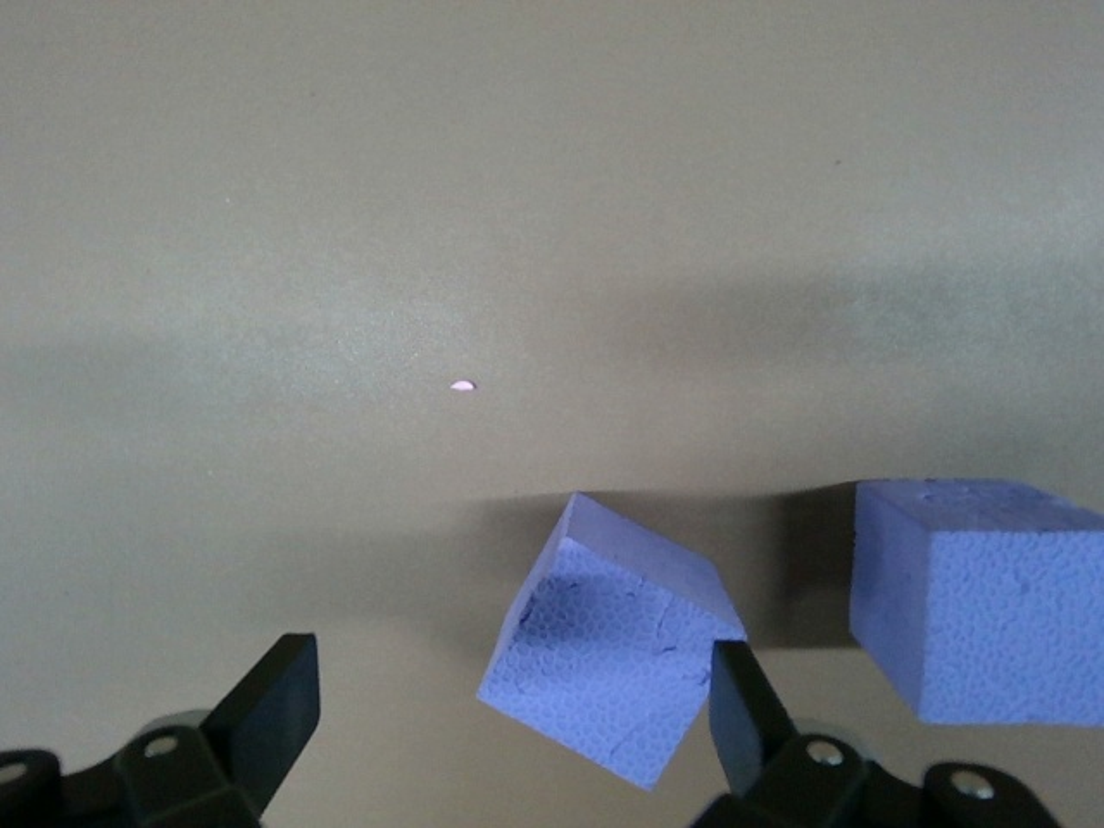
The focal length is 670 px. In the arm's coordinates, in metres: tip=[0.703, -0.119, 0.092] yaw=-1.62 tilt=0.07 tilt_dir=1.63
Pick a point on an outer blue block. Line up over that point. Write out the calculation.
Outer blue block: at (618, 613)
Where the gripper would land: (531, 619)
Error right in the image ≈ 0.026 m
Error up in the image ≈ 0.002 m
Image right, in the arm's axes = (cos(yaw), sin(yaw)) = (cos(-1.62), sin(-1.62)) = (-0.049, -0.999)
Image up, in the arm's axes = (-sin(yaw), cos(yaw)) = (0.999, -0.049)
Move = error right · image right + error up · image up = 0.026 · (-0.049, -0.999) + 0.002 · (0.999, -0.049) = (0.001, -0.026) m
Target = tip + move = (0.703, -0.119) + (0.001, -0.026) = (0.704, -0.145) m
Length of the move = √(0.001² + (-0.026)²) = 0.026 m
Lined up before the move (within 0.02 m)? 0.026 ≥ 0.02, so no
